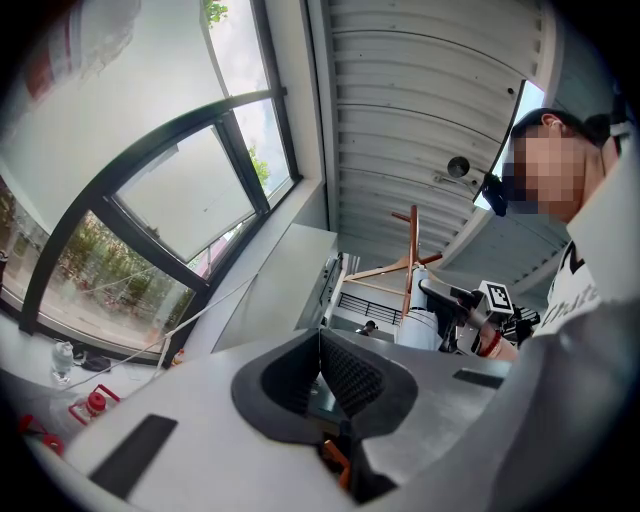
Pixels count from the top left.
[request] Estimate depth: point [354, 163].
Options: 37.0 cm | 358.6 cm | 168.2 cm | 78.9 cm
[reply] 168.2 cm
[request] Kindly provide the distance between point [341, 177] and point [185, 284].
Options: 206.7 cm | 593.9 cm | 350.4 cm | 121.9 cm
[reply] 206.7 cm
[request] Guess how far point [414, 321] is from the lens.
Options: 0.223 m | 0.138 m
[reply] 0.223 m
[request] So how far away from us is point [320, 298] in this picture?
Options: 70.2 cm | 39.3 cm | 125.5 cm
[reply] 125.5 cm
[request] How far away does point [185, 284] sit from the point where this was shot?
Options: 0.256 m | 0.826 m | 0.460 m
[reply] 0.826 m
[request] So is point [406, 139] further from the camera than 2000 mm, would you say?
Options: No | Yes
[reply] No
